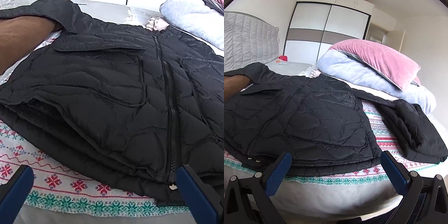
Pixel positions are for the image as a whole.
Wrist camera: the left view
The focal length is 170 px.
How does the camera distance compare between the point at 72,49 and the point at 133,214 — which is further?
the point at 72,49

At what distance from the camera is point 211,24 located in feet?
1.907

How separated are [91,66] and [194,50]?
463mm

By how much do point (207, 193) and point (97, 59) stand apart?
30.8 cm

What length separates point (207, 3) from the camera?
600 millimetres

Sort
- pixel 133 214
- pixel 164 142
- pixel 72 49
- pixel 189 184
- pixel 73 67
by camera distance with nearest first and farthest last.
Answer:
1. pixel 189 184
2. pixel 133 214
3. pixel 164 142
4. pixel 73 67
5. pixel 72 49

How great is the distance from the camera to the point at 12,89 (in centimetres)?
24.0

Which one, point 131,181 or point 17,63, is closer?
point 131,181

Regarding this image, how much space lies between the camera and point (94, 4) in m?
1.131

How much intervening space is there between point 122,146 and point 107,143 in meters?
0.017

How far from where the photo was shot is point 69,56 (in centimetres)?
33.8

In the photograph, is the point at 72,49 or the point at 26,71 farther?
the point at 72,49

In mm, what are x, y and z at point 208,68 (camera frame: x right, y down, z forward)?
(270, -123, 412)

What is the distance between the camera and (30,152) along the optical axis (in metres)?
0.191

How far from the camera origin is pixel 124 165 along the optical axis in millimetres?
189

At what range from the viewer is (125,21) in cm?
81.8

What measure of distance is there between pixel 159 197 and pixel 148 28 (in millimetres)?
772

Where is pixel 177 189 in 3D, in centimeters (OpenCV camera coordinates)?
(8.0, 9.2, 17.8)

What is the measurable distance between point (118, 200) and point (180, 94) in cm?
21.5

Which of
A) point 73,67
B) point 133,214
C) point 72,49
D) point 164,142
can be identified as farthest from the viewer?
point 72,49

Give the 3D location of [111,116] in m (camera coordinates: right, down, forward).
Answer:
(-0.001, 0.006, 0.207)

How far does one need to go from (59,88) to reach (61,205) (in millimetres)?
150

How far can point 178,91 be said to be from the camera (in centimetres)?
30.0
